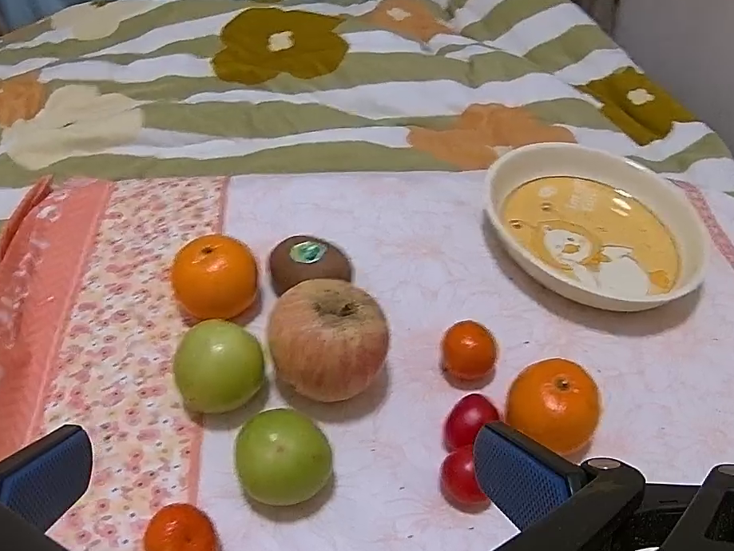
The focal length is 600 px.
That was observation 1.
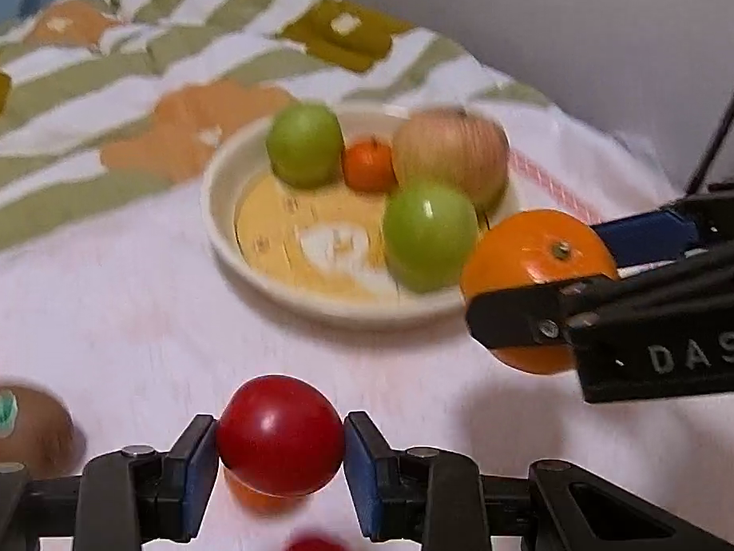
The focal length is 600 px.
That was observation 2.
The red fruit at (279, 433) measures 1.2 inches across.
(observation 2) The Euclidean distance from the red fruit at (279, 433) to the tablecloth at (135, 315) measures 8.5 inches.
